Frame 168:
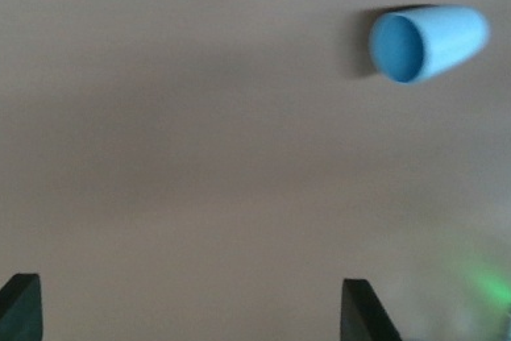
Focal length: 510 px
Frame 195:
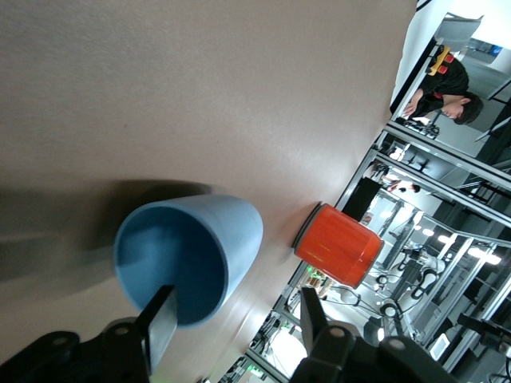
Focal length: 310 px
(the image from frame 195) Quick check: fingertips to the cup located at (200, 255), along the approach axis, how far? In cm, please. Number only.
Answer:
6.2
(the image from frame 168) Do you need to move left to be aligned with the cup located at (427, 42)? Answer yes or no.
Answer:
No
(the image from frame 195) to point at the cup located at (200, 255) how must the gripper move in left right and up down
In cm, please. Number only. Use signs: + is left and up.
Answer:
[3.1, 1.3]
